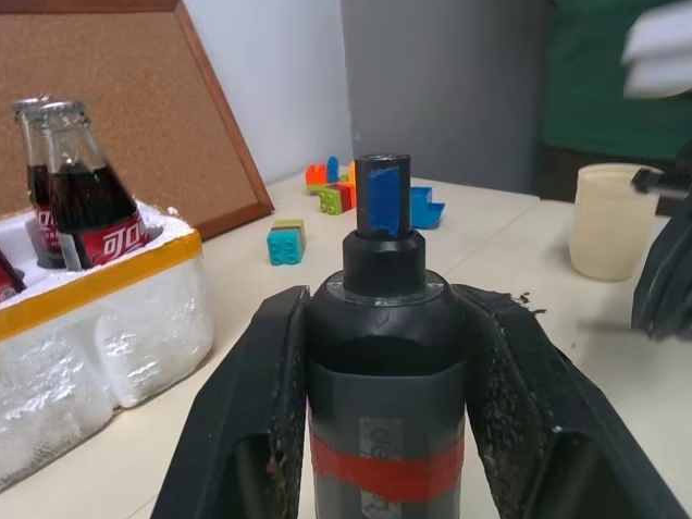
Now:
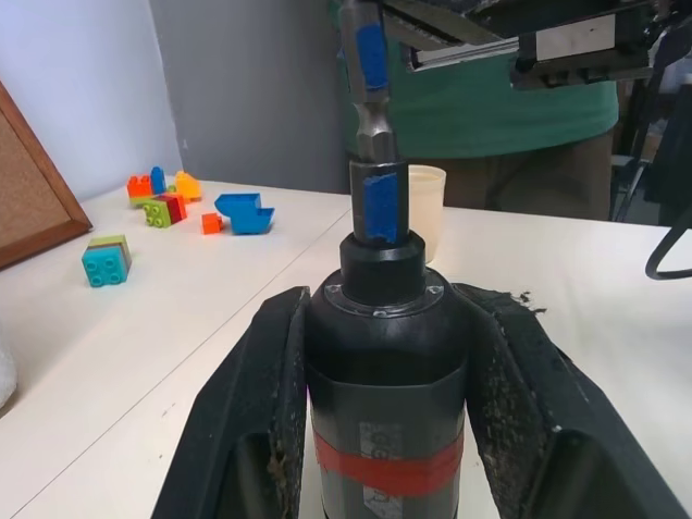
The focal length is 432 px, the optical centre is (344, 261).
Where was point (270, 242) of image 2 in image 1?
[438, 238]
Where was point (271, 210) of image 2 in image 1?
[442, 205]
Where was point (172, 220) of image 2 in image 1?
[343, 208]
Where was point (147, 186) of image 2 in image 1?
[323, 175]
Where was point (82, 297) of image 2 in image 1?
[263, 272]
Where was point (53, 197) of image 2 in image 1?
[247, 181]
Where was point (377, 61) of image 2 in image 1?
moved
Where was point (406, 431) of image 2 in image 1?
on the gripper
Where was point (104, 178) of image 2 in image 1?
[286, 166]
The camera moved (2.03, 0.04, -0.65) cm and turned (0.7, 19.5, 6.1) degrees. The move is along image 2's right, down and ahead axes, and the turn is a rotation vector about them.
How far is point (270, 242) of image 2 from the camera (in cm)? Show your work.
Match in image 1: (438, 238)
Lens distortion: small
Corrected for the turn = (438, 238) rotated by (-0.7, -19.5, -6.1) degrees = (287, 242)
Disparity in x = 287 - 270 = 17 px
Pixels from centre = 287 - 344 = -57 px
Depth = (focal length · move right - pixels from centre · move ahead) / disparity = (432 · 2.03 - (-57) · (-0.65)) / 17 = (876.96 - 37.05) / 17 = 839.91 / 17 = 49.4 cm
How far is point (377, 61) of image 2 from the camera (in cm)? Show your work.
Match in image 1: it moved, so can't triangulate
Estimated depth ≈ 7.4 cm
